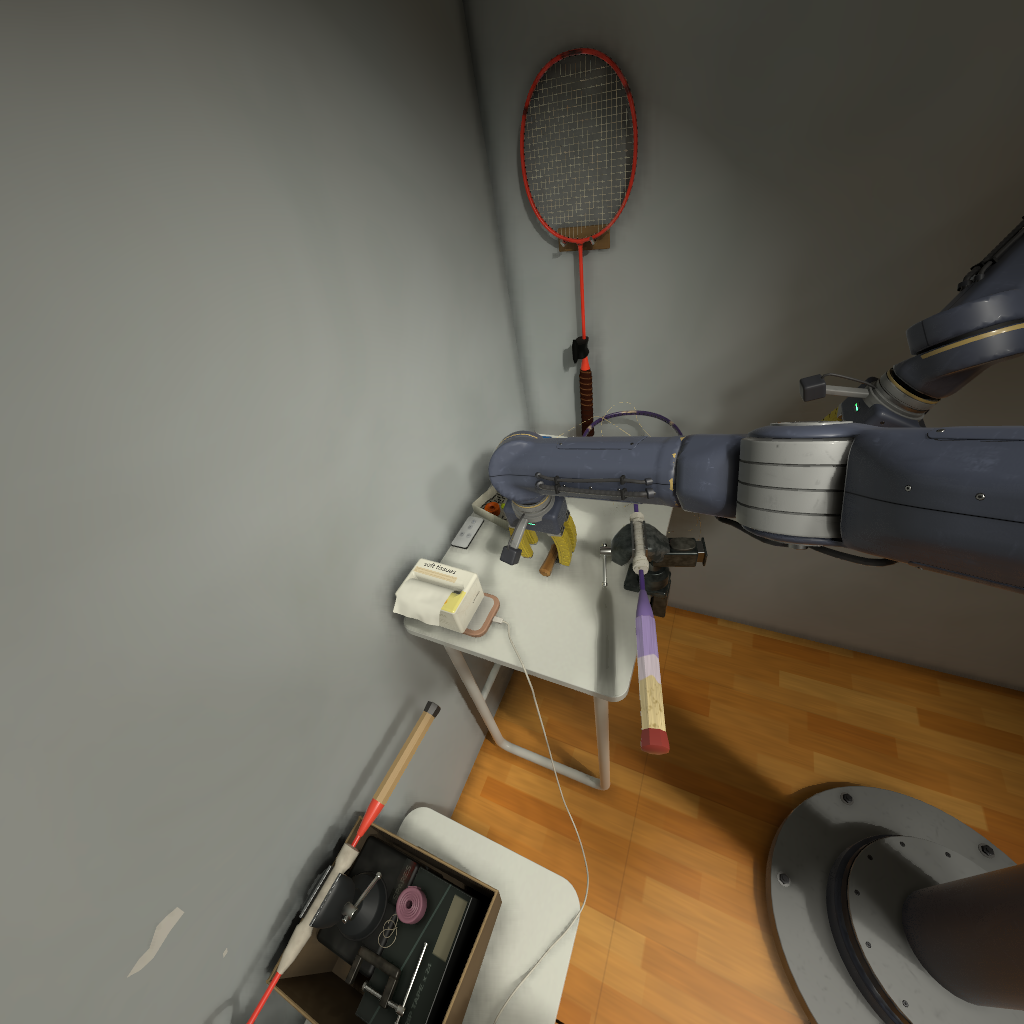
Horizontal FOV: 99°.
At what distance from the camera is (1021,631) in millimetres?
1040

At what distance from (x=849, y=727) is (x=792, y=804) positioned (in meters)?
0.273

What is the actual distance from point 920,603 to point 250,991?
60.66 inches

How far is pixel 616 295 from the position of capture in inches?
34.58

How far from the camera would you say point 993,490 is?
23.7 centimetres

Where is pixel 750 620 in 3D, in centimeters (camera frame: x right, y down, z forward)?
(75.9, 34.5, 139.4)

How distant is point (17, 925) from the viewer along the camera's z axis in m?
0.370

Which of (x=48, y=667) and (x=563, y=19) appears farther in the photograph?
(x=563, y=19)

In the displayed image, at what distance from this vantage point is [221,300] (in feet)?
1.417

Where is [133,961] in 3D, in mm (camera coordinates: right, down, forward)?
(-401, 476, 464)

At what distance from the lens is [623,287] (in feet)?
2.831

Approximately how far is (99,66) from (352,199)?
10.07 inches

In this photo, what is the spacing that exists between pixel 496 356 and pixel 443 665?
0.697 meters

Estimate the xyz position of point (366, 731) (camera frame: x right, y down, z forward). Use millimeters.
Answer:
(-254, 383, 766)

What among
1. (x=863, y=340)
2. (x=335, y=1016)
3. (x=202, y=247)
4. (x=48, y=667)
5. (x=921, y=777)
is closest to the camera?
(x=48, y=667)

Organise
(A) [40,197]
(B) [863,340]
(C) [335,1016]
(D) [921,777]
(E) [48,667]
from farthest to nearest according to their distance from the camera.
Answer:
(D) [921,777], (B) [863,340], (C) [335,1016], (E) [48,667], (A) [40,197]

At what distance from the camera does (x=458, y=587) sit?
2.416ft

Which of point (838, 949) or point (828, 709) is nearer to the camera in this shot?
point (838, 949)

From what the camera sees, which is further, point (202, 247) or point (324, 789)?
point (324, 789)

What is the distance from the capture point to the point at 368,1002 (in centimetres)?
61.9

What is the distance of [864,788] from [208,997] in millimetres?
1309

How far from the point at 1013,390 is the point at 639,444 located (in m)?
0.751

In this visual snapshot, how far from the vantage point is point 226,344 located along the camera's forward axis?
1.454 feet
